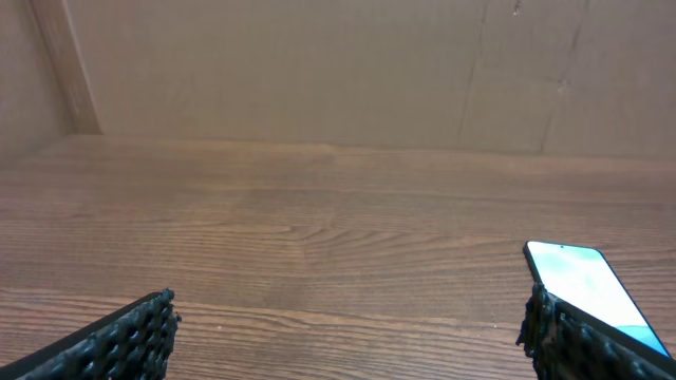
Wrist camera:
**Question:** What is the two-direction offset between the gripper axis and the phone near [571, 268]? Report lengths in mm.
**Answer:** 232 mm right and 146 mm down

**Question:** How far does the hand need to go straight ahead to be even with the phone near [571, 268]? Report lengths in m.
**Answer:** about 0.200 m

